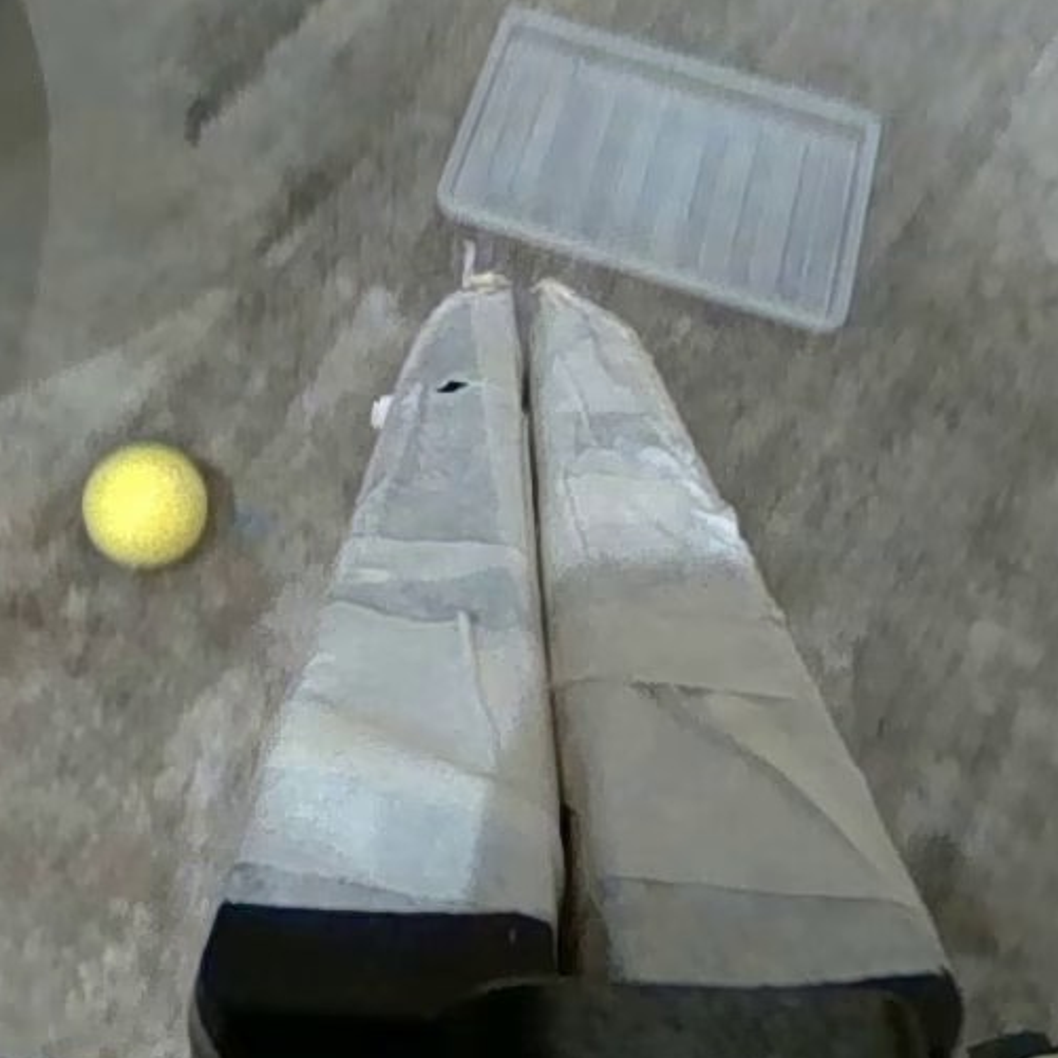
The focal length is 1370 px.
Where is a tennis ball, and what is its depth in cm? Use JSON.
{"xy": [146, 490], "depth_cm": 72.4}
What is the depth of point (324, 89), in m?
0.936
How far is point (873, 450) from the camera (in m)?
0.836
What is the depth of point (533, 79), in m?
0.954
